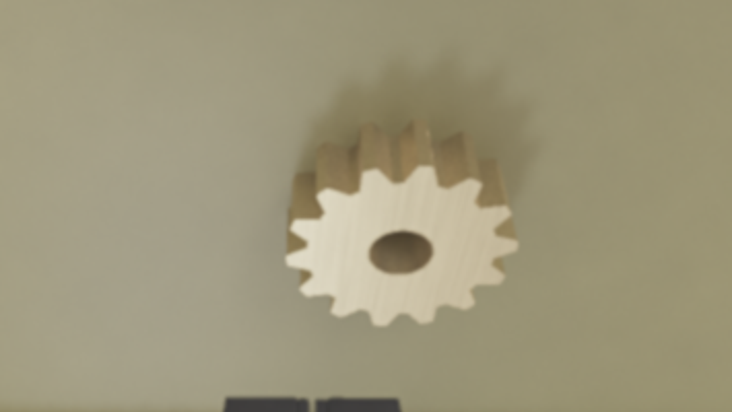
the gear near column 398, row 198 depth value (metres): 0.154
viewer distance to the point at column 355, row 190 (metres): 0.154
the tray near column 145, row 97 z distance from camera (metres): 0.153
depth of the point at column 590, row 316 (metres): 0.200
depth to the point at column 335, row 359 (metres): 0.208
real distance the gear near column 398, row 198 to the tray near column 145, row 97 (metres): 0.049
